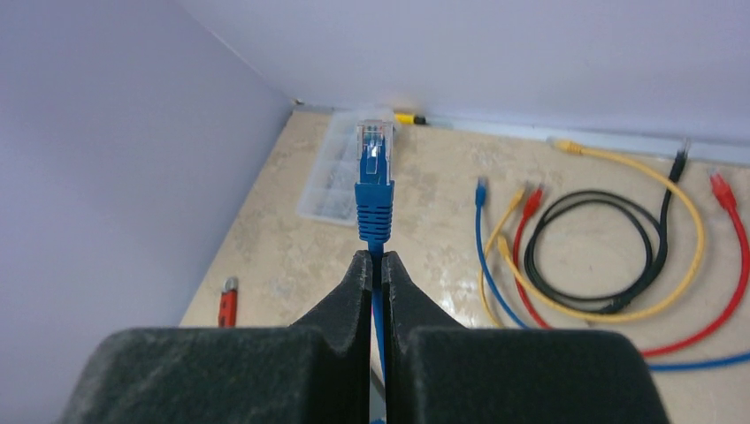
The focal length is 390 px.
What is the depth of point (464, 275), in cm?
48.4
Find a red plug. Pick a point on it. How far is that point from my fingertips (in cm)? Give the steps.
Where the fingertips would meet: at (377, 285), depth ≈ 14.8 cm
Red plug: at (720, 185), depth ≈ 36.2 cm
Forward = object depth - fingertip depth = 36.2 - 14.8 = 21.4 cm
Right of the fingertips ≈ 32.4 cm
Down from the fingertips ≈ -5.6 cm
Total distance = sqrt(forward^2 + right^2 + down^2) = sqrt(21.4^2 + 32.4^2 + (-5.6)^2) = 39.2 cm
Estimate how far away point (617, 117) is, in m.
0.433
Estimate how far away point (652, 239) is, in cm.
38.5
